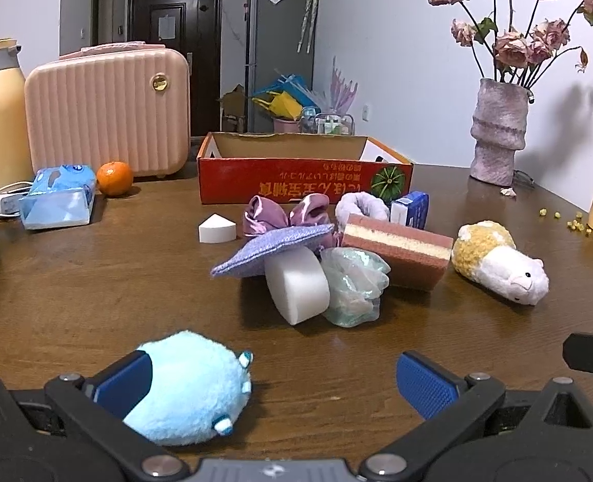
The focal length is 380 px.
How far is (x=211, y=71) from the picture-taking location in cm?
450.3

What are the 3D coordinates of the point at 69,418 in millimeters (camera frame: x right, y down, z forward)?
(-50, 39, 67)

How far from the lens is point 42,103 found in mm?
537

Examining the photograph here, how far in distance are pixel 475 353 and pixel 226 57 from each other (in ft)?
16.222

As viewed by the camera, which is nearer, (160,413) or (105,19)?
(160,413)

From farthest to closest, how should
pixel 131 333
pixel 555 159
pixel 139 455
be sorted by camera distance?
pixel 555 159
pixel 131 333
pixel 139 455

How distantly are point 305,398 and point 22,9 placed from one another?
10.363 ft

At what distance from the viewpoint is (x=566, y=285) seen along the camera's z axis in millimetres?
411

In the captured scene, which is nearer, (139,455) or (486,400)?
(139,455)

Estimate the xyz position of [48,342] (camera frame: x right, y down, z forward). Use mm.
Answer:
(-209, 84, 267)

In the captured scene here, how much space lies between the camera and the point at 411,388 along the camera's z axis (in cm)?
12.6

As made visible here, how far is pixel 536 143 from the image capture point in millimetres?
900

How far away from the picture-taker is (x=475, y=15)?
106.7cm

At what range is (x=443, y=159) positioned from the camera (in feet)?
4.607

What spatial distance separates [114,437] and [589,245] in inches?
29.07

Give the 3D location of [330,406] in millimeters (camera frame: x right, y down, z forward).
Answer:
(24, 111, 242)

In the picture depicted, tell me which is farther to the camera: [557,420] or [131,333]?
[131,333]

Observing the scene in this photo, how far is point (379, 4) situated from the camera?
1765mm

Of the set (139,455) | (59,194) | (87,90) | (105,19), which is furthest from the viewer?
(105,19)

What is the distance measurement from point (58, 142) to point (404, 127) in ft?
4.881

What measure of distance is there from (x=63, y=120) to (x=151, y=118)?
16.3 cm

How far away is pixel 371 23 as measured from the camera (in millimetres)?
1906

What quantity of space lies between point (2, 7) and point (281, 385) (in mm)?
3245
